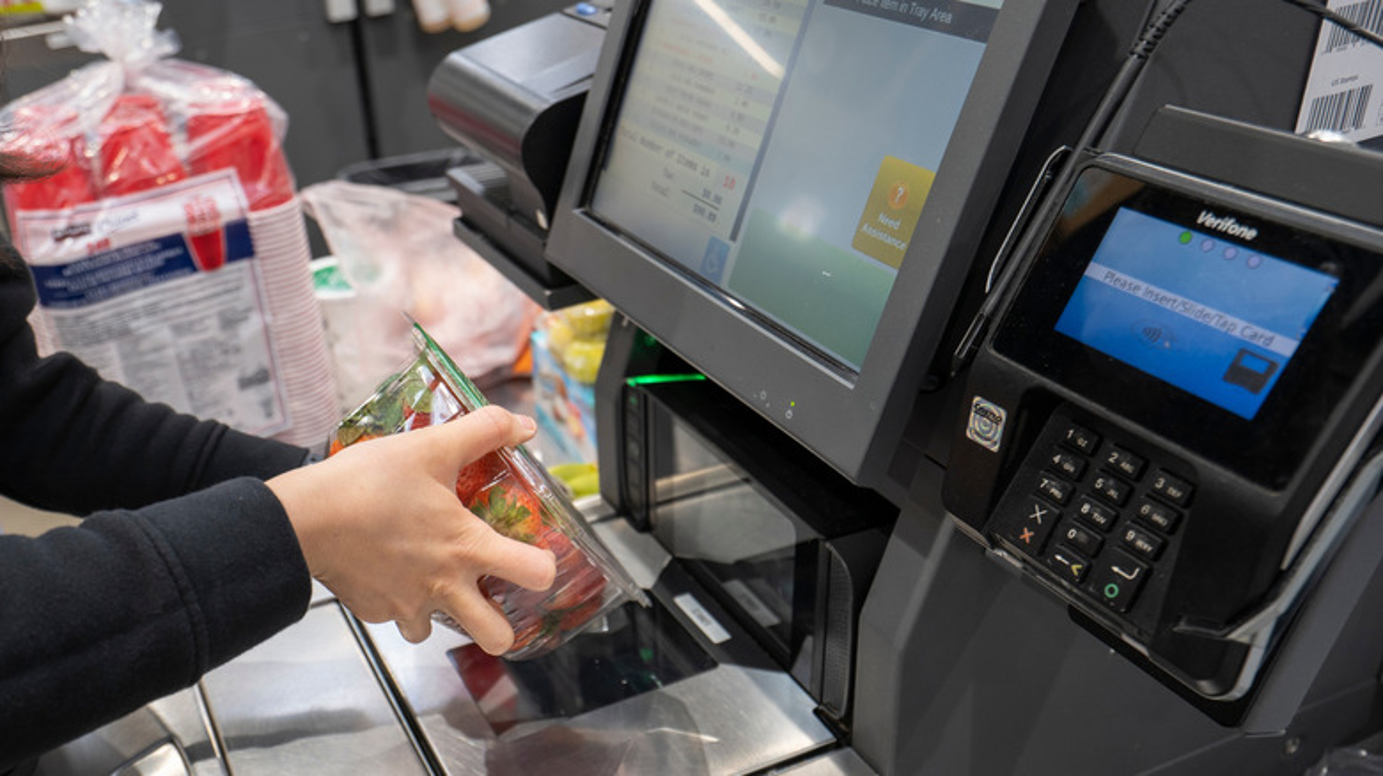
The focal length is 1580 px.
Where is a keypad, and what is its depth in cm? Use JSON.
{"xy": [1096, 511], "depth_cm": 61.8}
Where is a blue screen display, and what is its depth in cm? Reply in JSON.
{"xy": [1195, 309], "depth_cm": 61.1}
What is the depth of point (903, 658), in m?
0.741
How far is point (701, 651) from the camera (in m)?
0.896
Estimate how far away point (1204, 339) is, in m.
0.607
